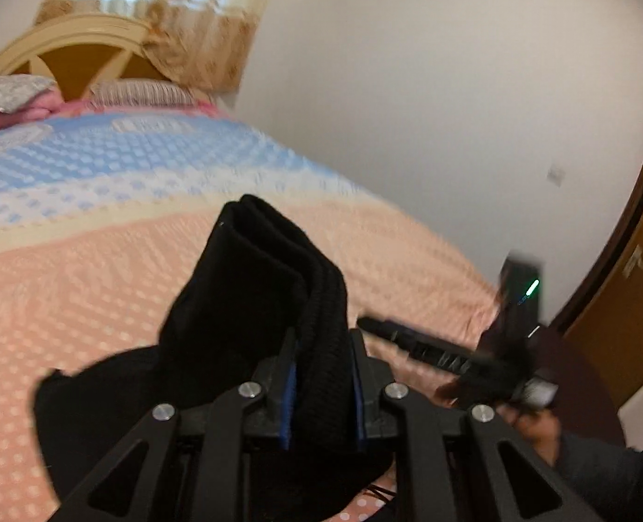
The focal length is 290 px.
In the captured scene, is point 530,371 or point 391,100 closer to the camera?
point 530,371

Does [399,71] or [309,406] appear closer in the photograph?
[309,406]

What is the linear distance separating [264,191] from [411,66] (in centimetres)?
103.3

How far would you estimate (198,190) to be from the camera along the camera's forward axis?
0.445m

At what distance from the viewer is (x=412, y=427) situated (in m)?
0.061

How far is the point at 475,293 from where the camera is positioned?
45.8 centimetres

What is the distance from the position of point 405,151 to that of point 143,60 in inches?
55.34

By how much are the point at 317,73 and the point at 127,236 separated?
1.401 m

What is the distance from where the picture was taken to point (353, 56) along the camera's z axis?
3.781ft

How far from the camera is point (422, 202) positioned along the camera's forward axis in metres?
1.179

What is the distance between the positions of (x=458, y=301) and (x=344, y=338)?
37.2 centimetres

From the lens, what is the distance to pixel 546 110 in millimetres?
770

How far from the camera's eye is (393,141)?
1181mm

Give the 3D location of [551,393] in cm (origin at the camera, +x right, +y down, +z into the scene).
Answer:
(14.8, 8.5, 12.5)

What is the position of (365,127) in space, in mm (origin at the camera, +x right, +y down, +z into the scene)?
(203, -632, 1237)

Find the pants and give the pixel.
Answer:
(267,300)

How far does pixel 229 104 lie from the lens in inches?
60.13
